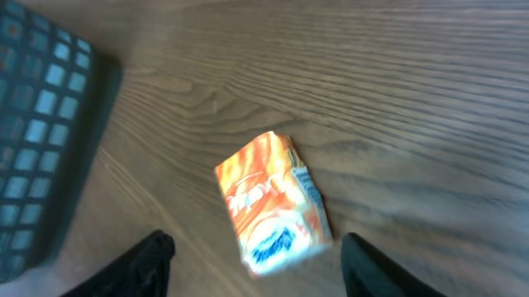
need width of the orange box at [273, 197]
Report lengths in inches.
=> 2.2 inches
